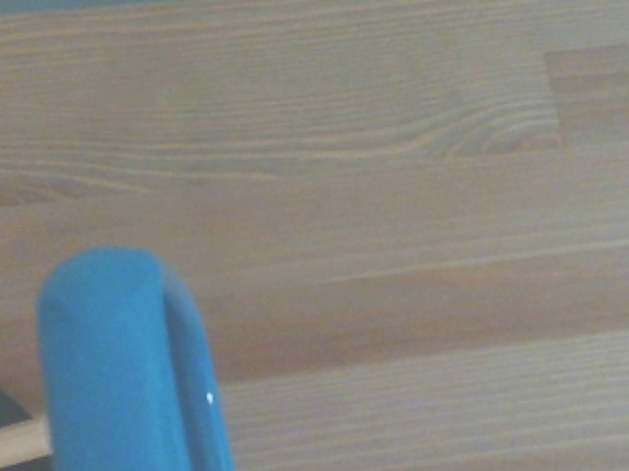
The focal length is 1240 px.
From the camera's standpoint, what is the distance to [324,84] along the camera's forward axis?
518 mm

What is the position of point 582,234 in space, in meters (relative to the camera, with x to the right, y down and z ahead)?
(0.108, 0.000, 0.500)

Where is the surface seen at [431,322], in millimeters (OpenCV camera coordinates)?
(46, 34, 482)

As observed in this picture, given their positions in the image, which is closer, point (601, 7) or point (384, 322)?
point (384, 322)

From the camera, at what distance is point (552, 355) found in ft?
1.572

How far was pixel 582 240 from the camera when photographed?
0.499 m

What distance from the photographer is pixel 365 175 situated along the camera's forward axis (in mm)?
504

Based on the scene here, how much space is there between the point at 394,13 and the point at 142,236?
146 millimetres

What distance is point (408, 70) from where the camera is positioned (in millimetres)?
523

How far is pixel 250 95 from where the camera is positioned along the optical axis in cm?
51.4

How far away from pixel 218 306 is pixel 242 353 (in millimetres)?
21

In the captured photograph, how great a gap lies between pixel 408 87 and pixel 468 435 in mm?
150

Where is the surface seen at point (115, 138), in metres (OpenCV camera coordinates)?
(-0.080, -0.039, 0.504)

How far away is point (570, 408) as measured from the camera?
471 mm

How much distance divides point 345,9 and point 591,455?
21.3 centimetres

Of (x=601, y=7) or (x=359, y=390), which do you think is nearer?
(x=359, y=390)

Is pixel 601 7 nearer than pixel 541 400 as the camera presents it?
No

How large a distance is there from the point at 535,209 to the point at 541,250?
0.71 inches

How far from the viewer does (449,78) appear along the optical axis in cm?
52.3

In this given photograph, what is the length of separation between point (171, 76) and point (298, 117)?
5.5 centimetres

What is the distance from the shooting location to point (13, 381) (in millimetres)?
465
